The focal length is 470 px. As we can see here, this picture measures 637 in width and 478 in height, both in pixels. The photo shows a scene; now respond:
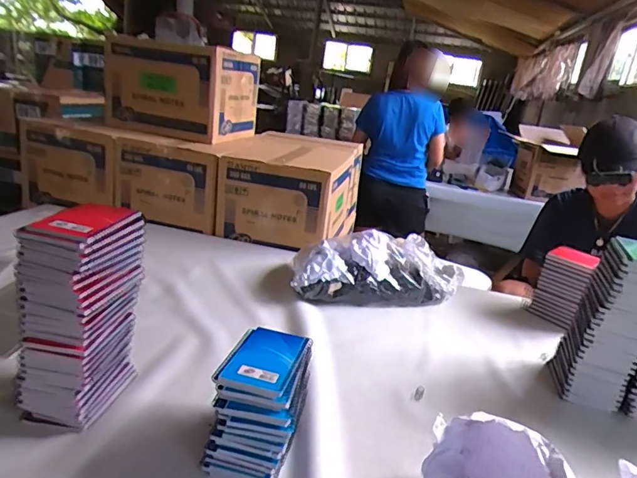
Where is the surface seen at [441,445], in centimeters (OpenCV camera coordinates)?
(15.3, 25.6, 57.7)

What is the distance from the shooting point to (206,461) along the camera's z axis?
60.4 cm

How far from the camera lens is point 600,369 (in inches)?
32.50

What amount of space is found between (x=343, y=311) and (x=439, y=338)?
0.22m

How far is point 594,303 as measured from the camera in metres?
0.82

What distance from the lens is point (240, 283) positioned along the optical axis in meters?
1.14

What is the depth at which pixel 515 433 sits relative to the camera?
1.805ft

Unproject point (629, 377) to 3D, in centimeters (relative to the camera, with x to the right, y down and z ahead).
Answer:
(54.4, 24.3, 81.4)

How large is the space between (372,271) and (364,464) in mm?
541

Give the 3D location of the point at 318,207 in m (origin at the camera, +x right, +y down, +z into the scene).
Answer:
(-0.001, -0.091, 1.372)

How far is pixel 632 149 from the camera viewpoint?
1.28 m

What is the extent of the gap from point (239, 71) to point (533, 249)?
3.926ft

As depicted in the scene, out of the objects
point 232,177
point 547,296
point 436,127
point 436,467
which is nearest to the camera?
point 436,467

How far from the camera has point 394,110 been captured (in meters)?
2.48

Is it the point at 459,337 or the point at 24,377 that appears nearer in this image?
the point at 24,377

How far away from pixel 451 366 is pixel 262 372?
484 millimetres

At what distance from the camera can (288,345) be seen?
660mm

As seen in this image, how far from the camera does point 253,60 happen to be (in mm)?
1793

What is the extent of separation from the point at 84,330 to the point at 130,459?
0.596 feet

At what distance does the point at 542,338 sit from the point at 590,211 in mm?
580

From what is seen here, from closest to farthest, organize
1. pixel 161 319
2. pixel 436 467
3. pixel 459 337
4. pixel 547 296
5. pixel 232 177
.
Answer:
1. pixel 436 467
2. pixel 161 319
3. pixel 459 337
4. pixel 547 296
5. pixel 232 177

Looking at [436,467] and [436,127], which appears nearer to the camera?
[436,467]
